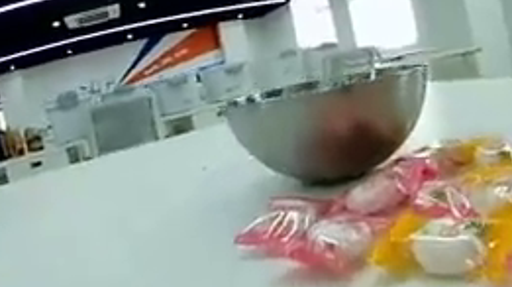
longest dimension the shiny steel bowl
Use centimeters.
Answer: 14.7 centimeters end to end.
camera to the shiny steel bowl distance pls
Use centimeters.
Answer: About 31.3 centimeters.
